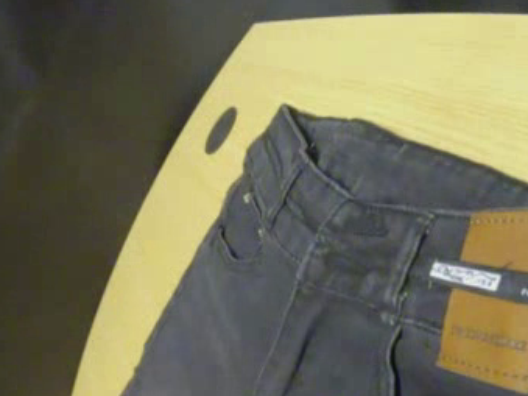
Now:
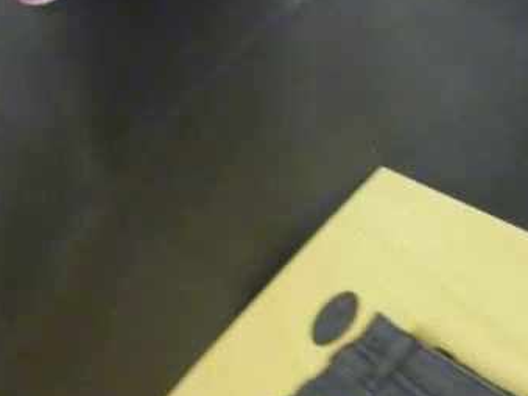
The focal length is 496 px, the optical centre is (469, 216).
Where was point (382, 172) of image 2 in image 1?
[257, 26]
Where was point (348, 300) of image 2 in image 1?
[232, 117]
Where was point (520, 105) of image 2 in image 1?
out of view
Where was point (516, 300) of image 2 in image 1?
[330, 65]
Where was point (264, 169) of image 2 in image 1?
[159, 45]
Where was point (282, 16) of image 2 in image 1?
out of view
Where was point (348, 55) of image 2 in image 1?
out of view
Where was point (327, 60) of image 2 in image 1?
out of view
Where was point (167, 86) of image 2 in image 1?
out of view
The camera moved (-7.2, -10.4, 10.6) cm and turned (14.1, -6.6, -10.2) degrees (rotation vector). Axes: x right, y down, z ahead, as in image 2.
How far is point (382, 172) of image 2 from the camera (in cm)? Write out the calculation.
Same point in image 1: (257, 26)
Lens distortion: too large to triangulate
Depth by eye ≈ 49.5 cm
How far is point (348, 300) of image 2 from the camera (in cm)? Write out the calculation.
Same point in image 1: (232, 117)
Lens distortion: too large to triangulate
Depth by eye ≈ 36.9 cm
